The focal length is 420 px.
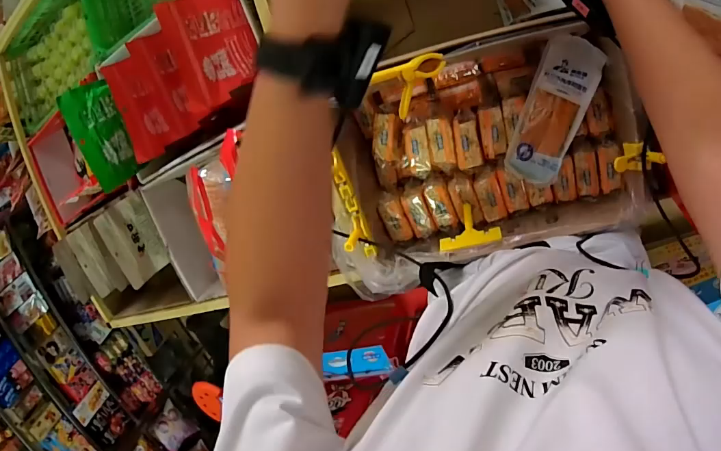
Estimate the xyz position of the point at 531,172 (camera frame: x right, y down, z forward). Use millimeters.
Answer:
(228, -72, 531)

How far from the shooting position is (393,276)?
602mm

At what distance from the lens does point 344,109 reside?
0.320m

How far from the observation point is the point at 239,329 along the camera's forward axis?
29.4cm

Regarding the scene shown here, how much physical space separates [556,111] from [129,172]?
0.725 metres

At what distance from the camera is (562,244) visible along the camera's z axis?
19.49 inches

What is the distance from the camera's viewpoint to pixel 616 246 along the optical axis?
46.5cm

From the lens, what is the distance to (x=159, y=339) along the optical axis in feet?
6.657

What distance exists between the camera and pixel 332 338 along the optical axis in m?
1.538

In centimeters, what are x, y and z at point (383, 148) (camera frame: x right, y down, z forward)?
(3.3, -11.2, 61.1)

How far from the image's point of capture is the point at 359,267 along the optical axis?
1.957 ft

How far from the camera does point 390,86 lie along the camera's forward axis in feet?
2.127

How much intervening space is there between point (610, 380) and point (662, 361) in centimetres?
3.5

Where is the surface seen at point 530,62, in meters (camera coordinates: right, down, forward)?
(0.244, -0.245, 0.555)
